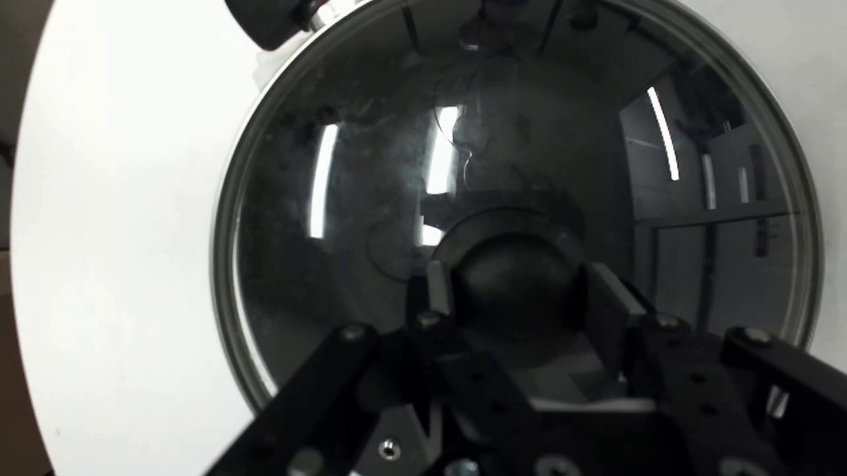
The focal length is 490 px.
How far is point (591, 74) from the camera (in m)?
0.201
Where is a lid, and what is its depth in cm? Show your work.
Pixel: (578, 111)
Edge pixels: (218, 214), (799, 148)
Size in the image = sqrt((799 - 218)^2 + (214 - 148)^2) = 585 px
Physical size: about 24.0 cm
Depth = focal length * physical size / size in the image = 490 * 24.0 / 585 = 20.1 cm
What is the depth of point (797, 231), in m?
0.198
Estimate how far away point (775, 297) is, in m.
0.203
